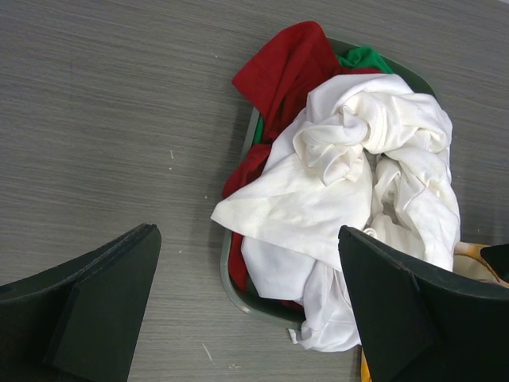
[INFO] the green garment at (359, 57) distance from fingertips (m): 0.338
[INFO] the grey bin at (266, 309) left or right of hand: right
[INFO] the red garment at (297, 60) distance along gripper axis (m): 0.261
[INFO] lateral correction for the red garment at (297, 60) (m; count right as positive): 0.054
